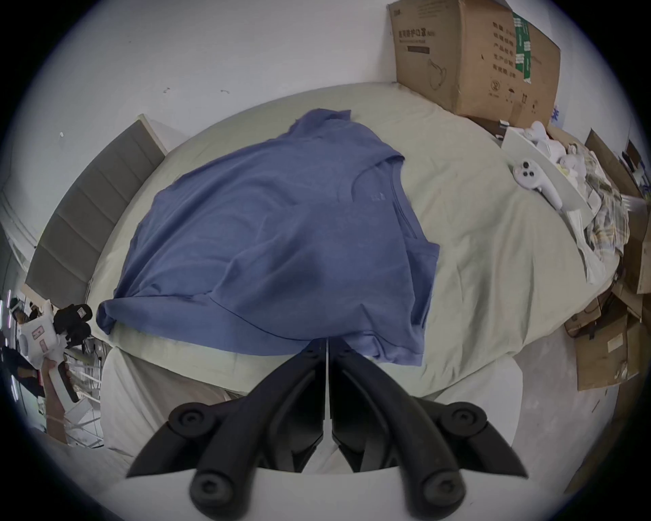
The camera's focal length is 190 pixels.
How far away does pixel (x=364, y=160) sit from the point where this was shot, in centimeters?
It's 30.0cm away.
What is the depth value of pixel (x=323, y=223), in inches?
The camera is 9.2in from pixel (x=323, y=223).
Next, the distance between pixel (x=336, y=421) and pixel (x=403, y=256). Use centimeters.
Best guess: 16.4cm.
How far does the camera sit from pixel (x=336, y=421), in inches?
Estimated at 3.1in.
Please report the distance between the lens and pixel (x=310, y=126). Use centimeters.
It's about 38.3cm away.
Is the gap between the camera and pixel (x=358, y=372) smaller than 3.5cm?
no
